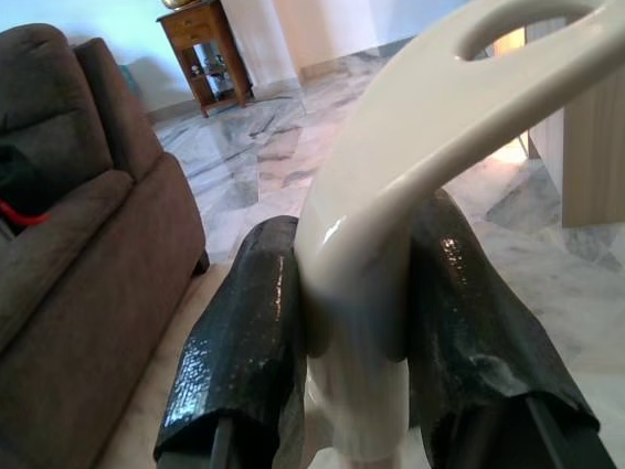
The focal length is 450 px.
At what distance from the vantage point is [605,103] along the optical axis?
962 mm

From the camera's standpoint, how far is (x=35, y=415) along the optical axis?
83.3 cm

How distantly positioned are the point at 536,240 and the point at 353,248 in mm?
1252

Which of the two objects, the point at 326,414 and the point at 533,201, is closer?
the point at 326,414

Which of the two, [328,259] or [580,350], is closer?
[328,259]

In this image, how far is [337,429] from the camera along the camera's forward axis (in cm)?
10.1

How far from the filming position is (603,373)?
0.87m

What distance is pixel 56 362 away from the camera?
86.5 cm

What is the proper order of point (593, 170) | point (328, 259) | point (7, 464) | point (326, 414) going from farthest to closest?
point (593, 170)
point (7, 464)
point (326, 414)
point (328, 259)

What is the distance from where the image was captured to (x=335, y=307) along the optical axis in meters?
0.07

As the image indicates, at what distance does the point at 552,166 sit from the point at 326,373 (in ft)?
4.19

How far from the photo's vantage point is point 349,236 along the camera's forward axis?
63 millimetres

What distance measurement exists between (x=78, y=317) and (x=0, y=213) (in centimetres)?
32.3

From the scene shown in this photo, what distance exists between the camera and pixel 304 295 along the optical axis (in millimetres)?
75

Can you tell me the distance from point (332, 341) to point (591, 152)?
3.847 feet

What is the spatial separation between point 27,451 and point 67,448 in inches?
2.84

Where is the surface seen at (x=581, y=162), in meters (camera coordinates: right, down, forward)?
(0.631, -0.169, 1.061)

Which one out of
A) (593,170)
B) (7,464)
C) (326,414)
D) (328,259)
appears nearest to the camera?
(328,259)

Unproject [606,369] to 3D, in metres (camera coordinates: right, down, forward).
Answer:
(0.557, 0.255, 0.873)

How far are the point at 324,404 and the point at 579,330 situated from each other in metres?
1.02

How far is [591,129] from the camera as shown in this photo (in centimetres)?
100.6

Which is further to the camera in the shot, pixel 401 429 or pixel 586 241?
pixel 586 241

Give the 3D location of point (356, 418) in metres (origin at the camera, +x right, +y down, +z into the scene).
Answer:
(0.009, 0.039, 0.096)
